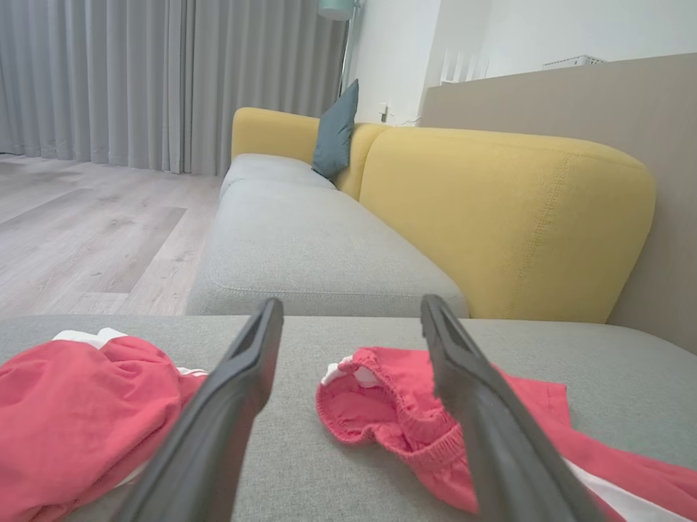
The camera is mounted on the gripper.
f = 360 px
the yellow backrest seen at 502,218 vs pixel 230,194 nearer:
the yellow backrest seen at 502,218
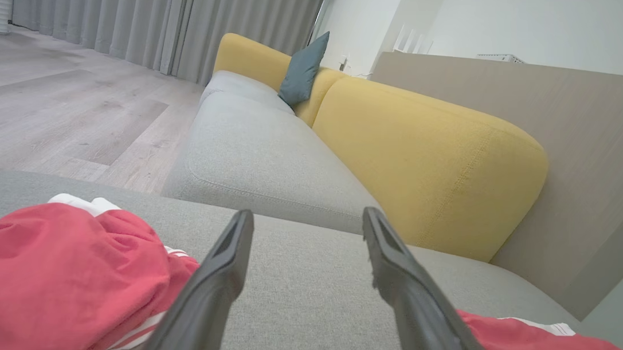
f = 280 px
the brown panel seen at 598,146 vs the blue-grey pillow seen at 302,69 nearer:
the brown panel
